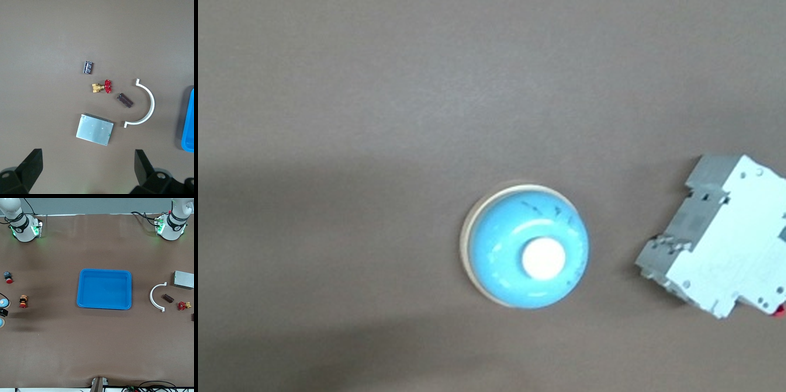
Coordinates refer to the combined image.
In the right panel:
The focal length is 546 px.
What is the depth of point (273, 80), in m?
0.256
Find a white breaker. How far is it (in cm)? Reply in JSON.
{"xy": [727, 251], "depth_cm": 27.6}
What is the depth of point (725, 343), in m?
0.322
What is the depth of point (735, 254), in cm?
27.7
